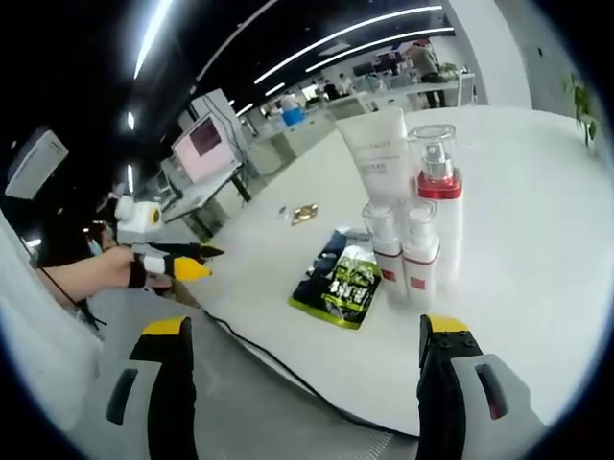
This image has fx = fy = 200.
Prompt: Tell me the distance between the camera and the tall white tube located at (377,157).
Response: 15.1 centimeters

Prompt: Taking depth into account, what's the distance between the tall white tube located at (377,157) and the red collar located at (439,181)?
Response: 5.4 centimeters

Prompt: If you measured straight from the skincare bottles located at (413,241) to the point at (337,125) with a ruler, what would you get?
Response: 11.4 centimeters

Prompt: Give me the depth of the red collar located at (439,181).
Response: 12.4 centimeters

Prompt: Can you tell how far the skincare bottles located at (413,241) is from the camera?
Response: 13.6 centimeters

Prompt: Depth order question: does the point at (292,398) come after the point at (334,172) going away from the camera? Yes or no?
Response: no

